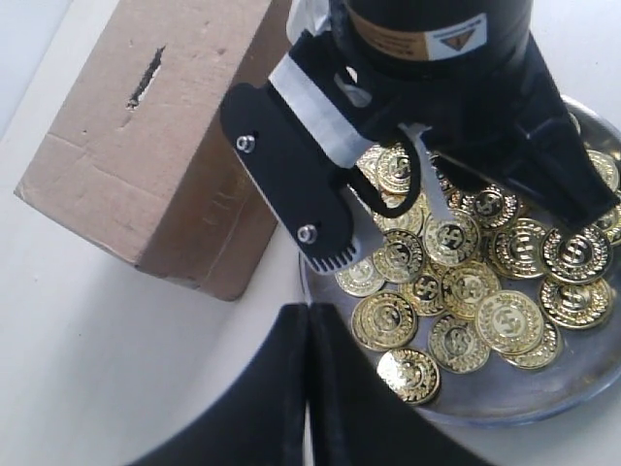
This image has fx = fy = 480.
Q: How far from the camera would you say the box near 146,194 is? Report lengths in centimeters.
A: 26.9
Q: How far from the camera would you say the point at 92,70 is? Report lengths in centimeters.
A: 32.9
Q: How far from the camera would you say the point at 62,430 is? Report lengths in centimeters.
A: 37.7
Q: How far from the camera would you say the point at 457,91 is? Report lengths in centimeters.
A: 15.6
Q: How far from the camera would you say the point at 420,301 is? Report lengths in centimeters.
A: 28.7
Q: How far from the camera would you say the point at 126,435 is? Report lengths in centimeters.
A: 35.0
